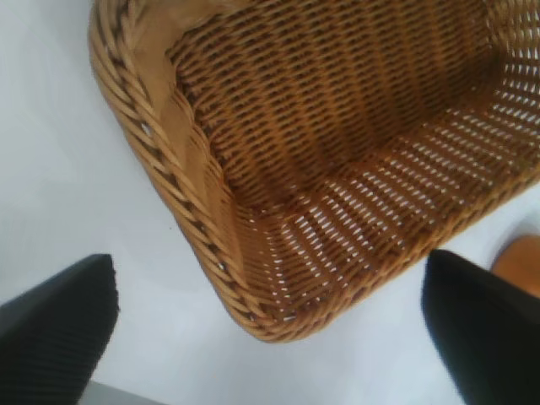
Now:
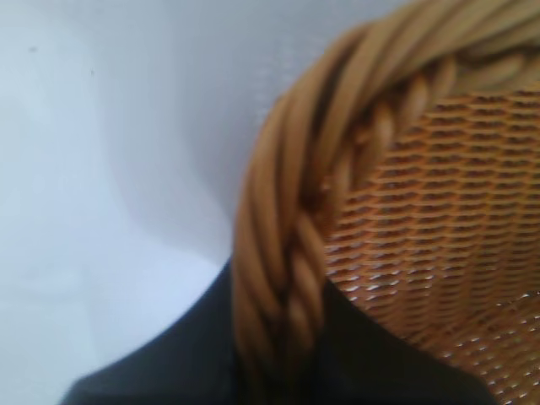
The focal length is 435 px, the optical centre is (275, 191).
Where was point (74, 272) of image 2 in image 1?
[95, 145]
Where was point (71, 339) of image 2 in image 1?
[101, 206]
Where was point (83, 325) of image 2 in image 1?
[108, 192]
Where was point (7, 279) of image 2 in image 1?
[45, 153]
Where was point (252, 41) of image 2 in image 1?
out of view
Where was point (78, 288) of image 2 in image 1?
[100, 159]
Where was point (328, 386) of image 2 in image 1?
on the gripper
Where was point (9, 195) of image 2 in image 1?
[38, 79]
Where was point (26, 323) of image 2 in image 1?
[64, 193]
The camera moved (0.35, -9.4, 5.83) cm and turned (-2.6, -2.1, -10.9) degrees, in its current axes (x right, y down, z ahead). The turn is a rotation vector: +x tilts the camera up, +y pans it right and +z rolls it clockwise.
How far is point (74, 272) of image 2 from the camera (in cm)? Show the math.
In image 1: (95, 145)
Lens distortion: small
Without the rotation = (95, 145) rotated by (2.6, 2.1, 10.9) degrees = (126, 94)
Parallax in y = 94 - 272 = -178 px
Pixels from centre = 94 - 191 = -97 px
Depth = (focal length * move down - pixels from centre * move ahead) / parallax = (435 * (-9.4) - (-97) * 5.83) / (-178) = (-4089 - (-565.51)) / (-178) = -3523.49 / (-178) = 19.8 cm
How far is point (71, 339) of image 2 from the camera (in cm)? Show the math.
In image 1: (101, 206)
Lens distortion: small
Without the rotation = (101, 206) rotated by (2.6, 2.1, 10.9) degrees = (121, 155)
Parallax in y = 155 - 339 = -184 px
Pixels from centre = 155 - 191 = -36 px
Depth = (focal length * move down - pixels from centre * move ahead) / parallax = (435 * (-9.4) - (-36) * 5.83) / (-184) = (-4089 - (-209.88)) / (-184) = -3879.12 / (-184) = 21.1 cm
